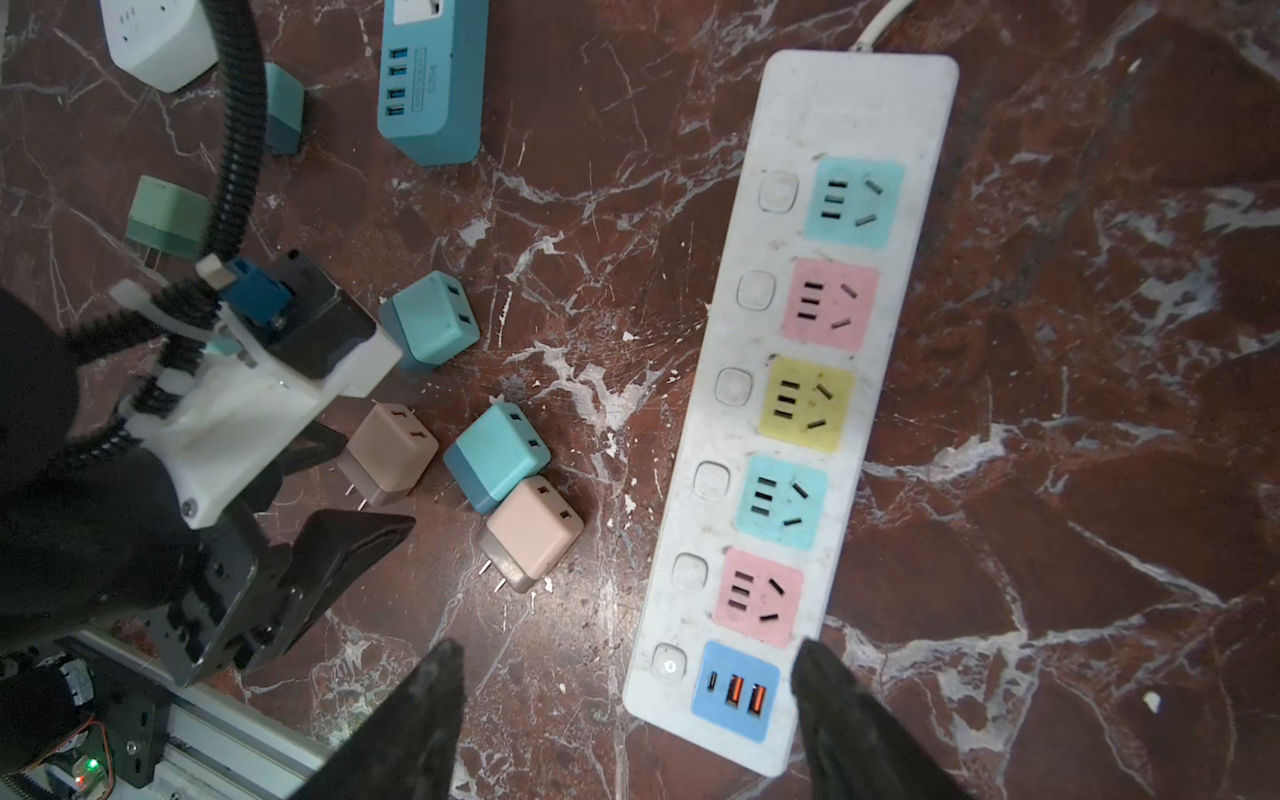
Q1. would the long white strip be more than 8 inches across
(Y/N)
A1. N

